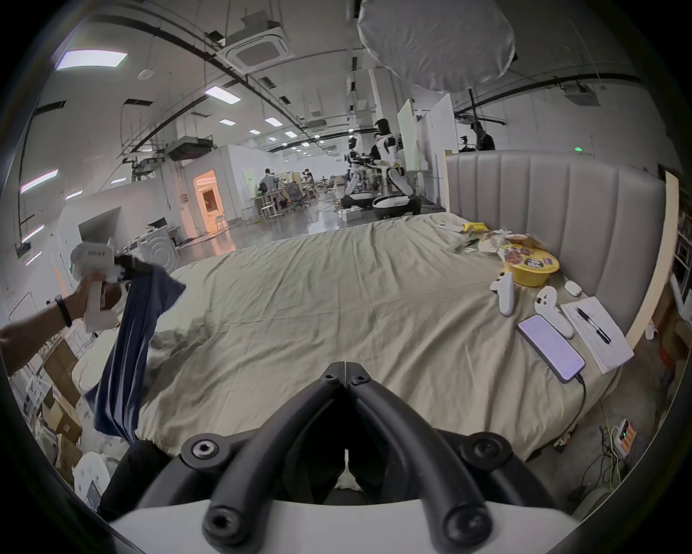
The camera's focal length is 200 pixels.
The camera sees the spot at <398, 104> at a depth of 4.4 metres.
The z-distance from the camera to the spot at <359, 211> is 3.5 metres.
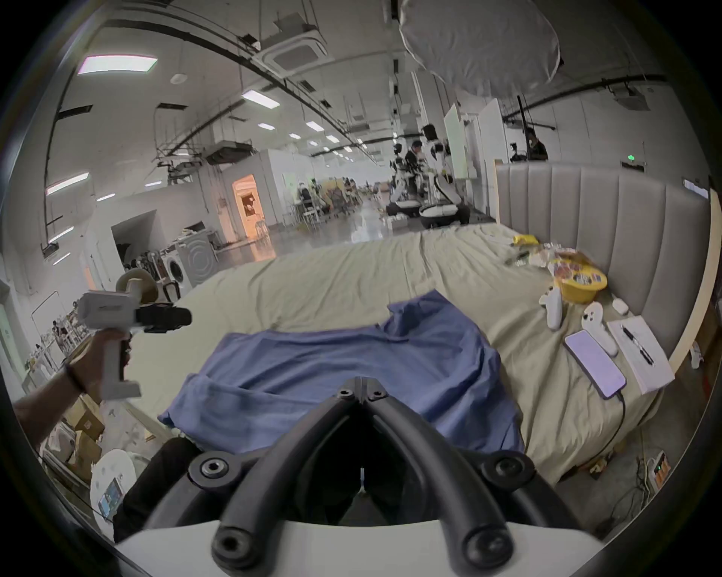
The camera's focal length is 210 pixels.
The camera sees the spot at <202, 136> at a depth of 4.8 metres.
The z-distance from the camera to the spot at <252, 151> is 5.9 metres.
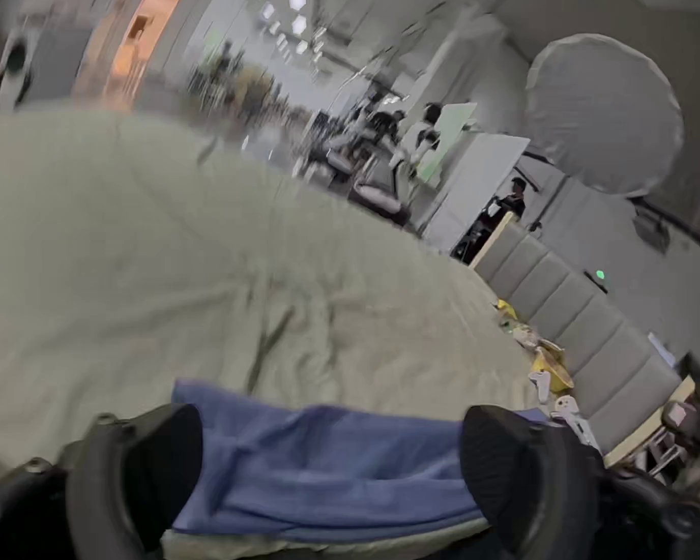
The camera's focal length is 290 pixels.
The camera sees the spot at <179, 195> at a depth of 0.4 metres.
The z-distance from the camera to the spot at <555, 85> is 1.0 metres.
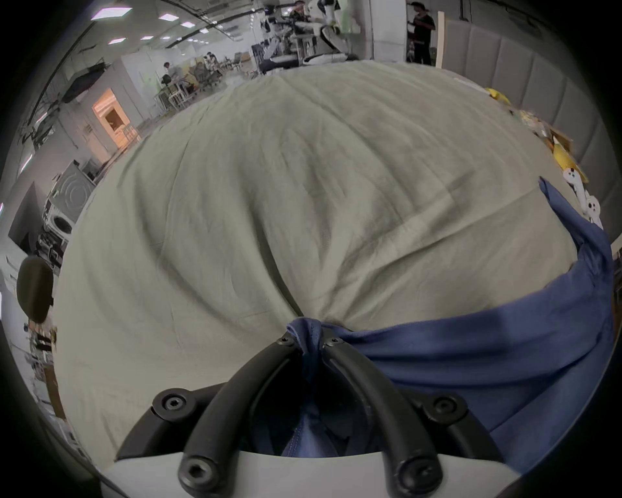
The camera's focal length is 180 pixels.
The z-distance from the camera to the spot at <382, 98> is 0.2 metres.
